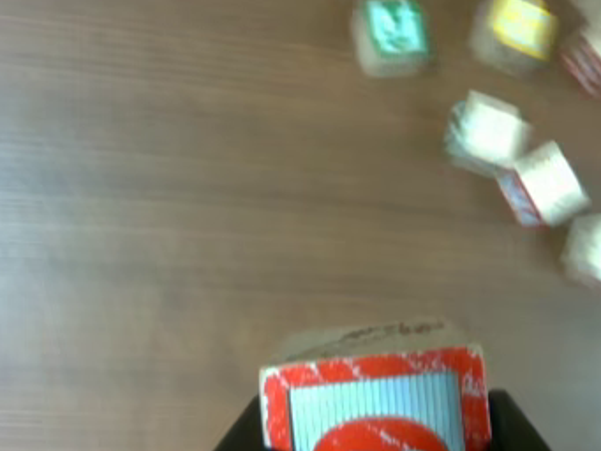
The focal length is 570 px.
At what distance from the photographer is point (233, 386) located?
1.012 feet

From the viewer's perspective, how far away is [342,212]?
321 millimetres

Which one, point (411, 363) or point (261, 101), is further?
point (261, 101)

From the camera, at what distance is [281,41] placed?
32.9cm

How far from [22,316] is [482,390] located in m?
0.281

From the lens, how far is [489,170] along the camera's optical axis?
323mm

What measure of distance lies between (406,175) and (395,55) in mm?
67

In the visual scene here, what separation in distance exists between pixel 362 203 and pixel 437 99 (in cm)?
7.8

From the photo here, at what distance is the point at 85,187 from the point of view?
313 millimetres

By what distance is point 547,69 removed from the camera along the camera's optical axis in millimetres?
339

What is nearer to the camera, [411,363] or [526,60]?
[411,363]

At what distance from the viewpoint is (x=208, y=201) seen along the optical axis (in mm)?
317

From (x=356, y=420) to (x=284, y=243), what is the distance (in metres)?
0.242

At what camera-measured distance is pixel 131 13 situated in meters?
0.324

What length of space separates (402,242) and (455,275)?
37 millimetres

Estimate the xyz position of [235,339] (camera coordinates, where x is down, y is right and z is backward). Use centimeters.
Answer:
(6.0, -3.3, -31.1)

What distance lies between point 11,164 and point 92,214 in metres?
0.047

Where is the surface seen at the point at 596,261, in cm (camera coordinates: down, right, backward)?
(2.0, 16.7, -30.3)

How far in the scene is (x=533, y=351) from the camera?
321 mm

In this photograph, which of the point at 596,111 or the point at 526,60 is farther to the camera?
the point at 596,111

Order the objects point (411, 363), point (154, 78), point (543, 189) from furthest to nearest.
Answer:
point (154, 78) > point (543, 189) > point (411, 363)

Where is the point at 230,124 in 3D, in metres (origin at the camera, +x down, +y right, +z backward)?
(-0.056, -0.037, -0.322)

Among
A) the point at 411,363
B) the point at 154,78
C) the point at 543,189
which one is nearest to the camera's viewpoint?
the point at 411,363
